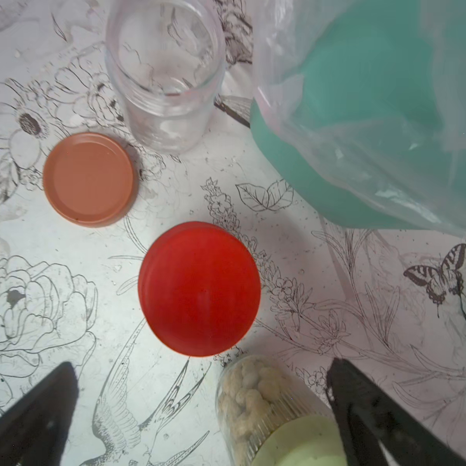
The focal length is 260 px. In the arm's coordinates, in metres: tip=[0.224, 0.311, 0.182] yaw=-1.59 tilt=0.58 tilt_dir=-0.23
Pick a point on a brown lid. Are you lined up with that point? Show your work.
Brown lid: at (89, 170)
Going straight down, the gripper lands at: (193, 341)
Offset right in the picture ≈ -0.088 m
Offset up in the picture ≈ 0.114 m
Picture right, in the arm's axes = (cos(yaw), sin(yaw)) = (cos(-1.59), sin(-1.59)) = (-0.019, -1.000)
Picture up, in the arm's axes = (-sin(yaw), cos(yaw)) = (1.000, -0.019)
Move = offset right × picture right + offset up × picture up = -0.088 × (-0.019, -1.000) + 0.114 × (1.000, -0.019) = (0.116, 0.086) m
Target = tip + move = (0.224, 0.311) + (0.116, 0.086) = (0.340, 0.397) m
Distance to move = √(0.116² + 0.086²) = 0.144 m
Lined up (within 0.02 m)? 0.144 ≥ 0.02, so no
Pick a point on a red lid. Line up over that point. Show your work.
Red lid: at (198, 284)
Going straight down, the gripper lands at: (193, 341)
Offset right in the picture ≈ 0.001 m
Offset up in the picture ≈ 0.028 m
Picture right, in the arm's axes = (cos(yaw), sin(yaw)) = (cos(-1.59), sin(-1.59)) = (-0.019, -1.000)
Picture up, in the arm's axes = (-sin(yaw), cos(yaw)) = (1.000, -0.019)
Move = offset right × picture right + offset up × picture up = 0.001 × (-0.019, -1.000) + 0.028 × (1.000, -0.019) = (0.028, -0.002) m
Target = tip + move = (0.224, 0.311) + (0.028, -0.002) = (0.252, 0.309) m
Distance to move = √(0.028² + (-0.002)²) = 0.028 m
Lined up before moving (within 0.02 m)? 0.028 ≥ 0.02, so no
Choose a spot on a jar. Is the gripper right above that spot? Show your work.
Jar: at (164, 36)
Going straight down, the gripper lands at: (193, 341)
Offset right in the picture ≈ -0.021 m
Offset up in the picture ≈ 0.187 m
Picture right, in the arm's axes = (cos(yaw), sin(yaw)) = (cos(-1.59), sin(-1.59)) = (-0.019, -1.000)
Picture up, in the arm's axes = (-sin(yaw), cos(yaw)) = (1.000, -0.019)
Move = offset right × picture right + offset up × picture up = -0.021 × (-0.019, -1.000) + 0.187 × (1.000, -0.019) = (0.187, 0.017) m
Target = tip + move = (0.224, 0.311) + (0.187, 0.017) = (0.411, 0.328) m
Distance to move = √(0.187² + 0.017²) = 0.188 m
Lined up (within 0.02 m)? 0.188 ≥ 0.02, so no
